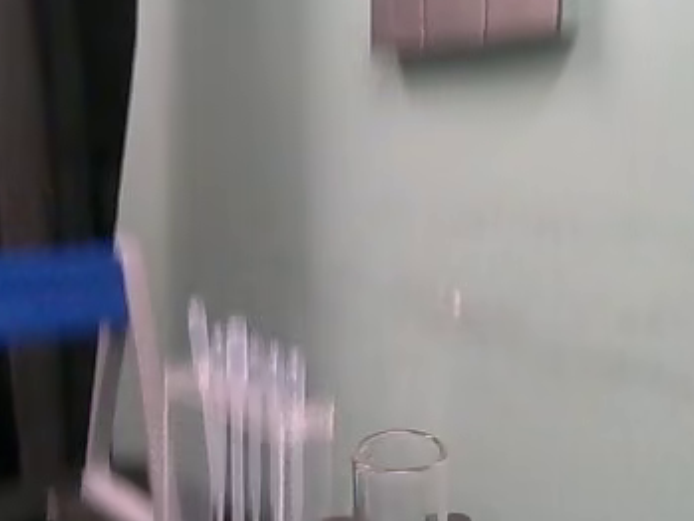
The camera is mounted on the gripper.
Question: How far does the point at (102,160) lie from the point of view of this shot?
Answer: 105.7 cm

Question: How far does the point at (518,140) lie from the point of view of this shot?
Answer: 82.7 cm

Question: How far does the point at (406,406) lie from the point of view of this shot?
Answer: 102.4 cm

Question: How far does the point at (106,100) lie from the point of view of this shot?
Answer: 116.3 cm

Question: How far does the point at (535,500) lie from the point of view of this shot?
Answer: 87.9 cm

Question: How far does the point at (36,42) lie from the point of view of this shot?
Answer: 91.8 cm

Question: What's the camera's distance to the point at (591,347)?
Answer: 79.4 cm

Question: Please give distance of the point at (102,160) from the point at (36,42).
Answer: 18.7 cm

